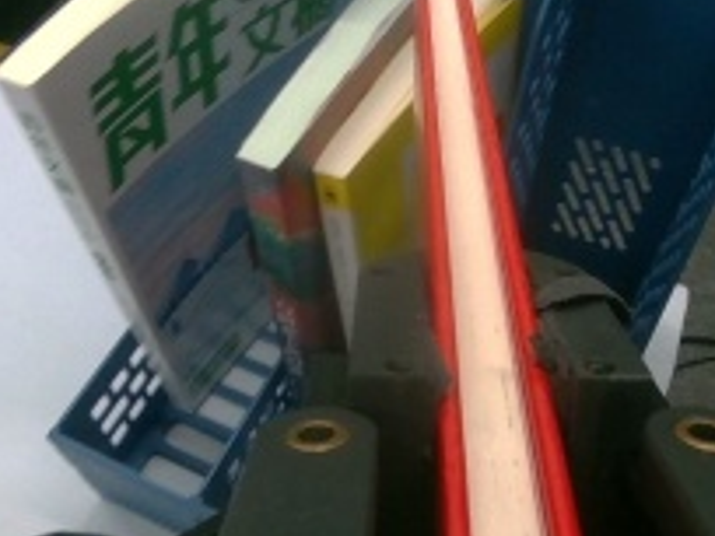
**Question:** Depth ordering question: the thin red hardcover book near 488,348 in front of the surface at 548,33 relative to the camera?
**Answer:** yes

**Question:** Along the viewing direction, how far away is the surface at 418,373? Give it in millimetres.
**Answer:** 76

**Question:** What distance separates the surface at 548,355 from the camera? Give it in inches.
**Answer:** 3.2

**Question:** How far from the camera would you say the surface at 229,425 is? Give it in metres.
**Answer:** 0.473

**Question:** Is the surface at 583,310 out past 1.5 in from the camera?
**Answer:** yes

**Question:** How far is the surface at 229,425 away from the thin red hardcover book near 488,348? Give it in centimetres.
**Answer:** 41.1

